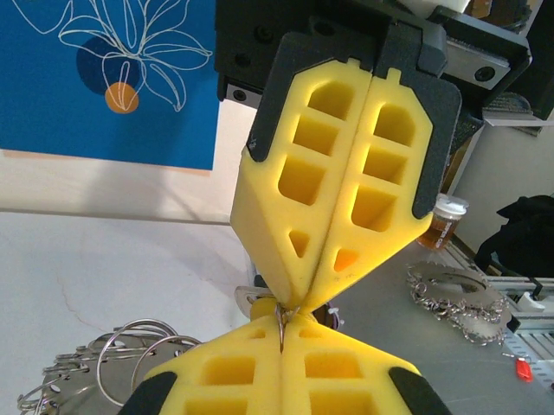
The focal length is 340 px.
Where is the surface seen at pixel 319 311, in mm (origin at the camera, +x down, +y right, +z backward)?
(188, 76, -610)

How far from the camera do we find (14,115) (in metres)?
0.646

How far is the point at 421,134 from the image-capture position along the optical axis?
0.291ft

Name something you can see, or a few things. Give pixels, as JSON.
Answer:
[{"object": "keyring", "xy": [283, 319]}]

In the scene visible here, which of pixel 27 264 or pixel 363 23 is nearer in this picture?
pixel 363 23

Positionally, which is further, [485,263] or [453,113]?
[485,263]

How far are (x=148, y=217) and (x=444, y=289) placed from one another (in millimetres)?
667

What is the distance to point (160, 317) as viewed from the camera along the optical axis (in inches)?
21.13

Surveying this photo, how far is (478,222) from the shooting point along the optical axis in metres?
2.436

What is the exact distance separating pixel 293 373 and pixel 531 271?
6.171 ft

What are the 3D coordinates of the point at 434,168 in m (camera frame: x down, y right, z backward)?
(-0.010, 0.040, -0.088)

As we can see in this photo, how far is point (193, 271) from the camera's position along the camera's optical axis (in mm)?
647

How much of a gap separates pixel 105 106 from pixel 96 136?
0.065 metres

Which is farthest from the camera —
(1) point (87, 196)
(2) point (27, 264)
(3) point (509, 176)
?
(3) point (509, 176)

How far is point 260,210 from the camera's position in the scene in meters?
0.082

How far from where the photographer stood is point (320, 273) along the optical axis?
8.0cm

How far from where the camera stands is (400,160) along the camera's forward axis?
8.8 centimetres

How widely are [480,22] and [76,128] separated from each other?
74.2 centimetres
